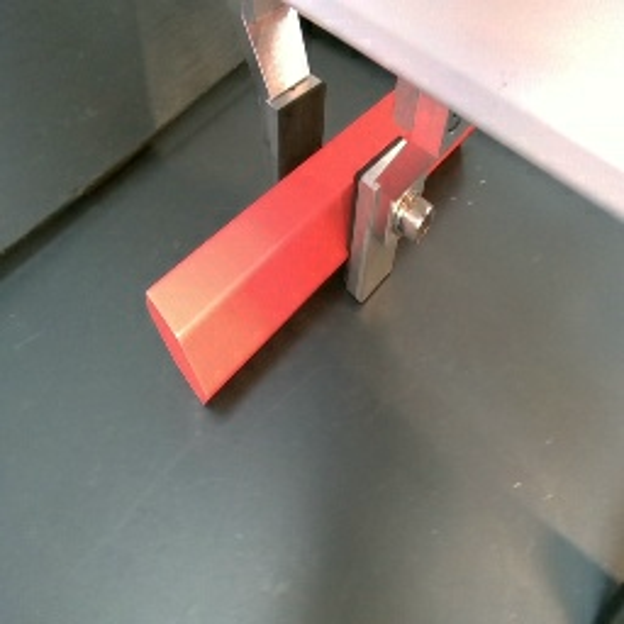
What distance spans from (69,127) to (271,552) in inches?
5.91

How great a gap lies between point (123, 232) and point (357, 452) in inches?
4.63

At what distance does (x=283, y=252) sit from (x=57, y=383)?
8.4cm

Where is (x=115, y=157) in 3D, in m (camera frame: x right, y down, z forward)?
(-0.084, -0.053, 0.169)

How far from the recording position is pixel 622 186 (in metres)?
0.057

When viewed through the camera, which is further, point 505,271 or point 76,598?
point 505,271

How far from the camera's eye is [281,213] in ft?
0.422

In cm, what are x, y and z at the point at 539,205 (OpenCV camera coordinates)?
(10.2, -3.5, 16.3)

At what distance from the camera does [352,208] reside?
140 mm

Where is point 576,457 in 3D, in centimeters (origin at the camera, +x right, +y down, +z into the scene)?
(8.2, 3.2, 11.4)

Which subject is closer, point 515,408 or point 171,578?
point 171,578

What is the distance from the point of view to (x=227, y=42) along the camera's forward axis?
7.89 inches

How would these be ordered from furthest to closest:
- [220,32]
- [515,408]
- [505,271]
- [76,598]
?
[220,32], [505,271], [515,408], [76,598]

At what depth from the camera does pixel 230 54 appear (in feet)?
0.660

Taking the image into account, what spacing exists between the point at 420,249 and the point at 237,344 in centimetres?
7.9

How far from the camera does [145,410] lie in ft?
0.405

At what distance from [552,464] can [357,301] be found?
2.84 inches

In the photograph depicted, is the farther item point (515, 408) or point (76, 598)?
point (515, 408)

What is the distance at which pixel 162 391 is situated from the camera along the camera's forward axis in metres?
0.126

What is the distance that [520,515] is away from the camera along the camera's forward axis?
107 millimetres

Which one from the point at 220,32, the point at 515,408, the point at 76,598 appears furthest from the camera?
the point at 220,32

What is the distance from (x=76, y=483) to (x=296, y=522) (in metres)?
0.066

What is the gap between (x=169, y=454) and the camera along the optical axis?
11.7cm
